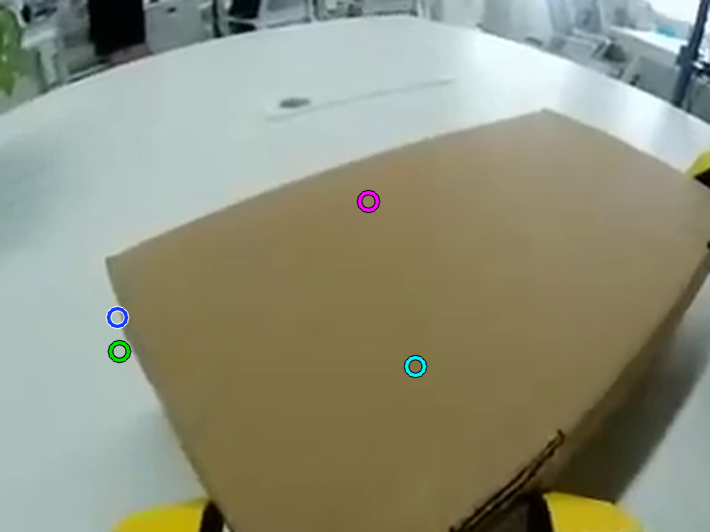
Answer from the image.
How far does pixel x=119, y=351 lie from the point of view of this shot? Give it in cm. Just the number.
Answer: 24.0
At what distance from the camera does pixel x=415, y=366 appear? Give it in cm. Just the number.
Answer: 11.5
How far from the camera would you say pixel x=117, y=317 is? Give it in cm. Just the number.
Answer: 26.1
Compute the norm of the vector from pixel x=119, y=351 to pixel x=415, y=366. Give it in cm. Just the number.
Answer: 20.3
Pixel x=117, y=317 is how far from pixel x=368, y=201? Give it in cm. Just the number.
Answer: 18.9
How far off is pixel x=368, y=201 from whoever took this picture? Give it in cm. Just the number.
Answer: 17.9
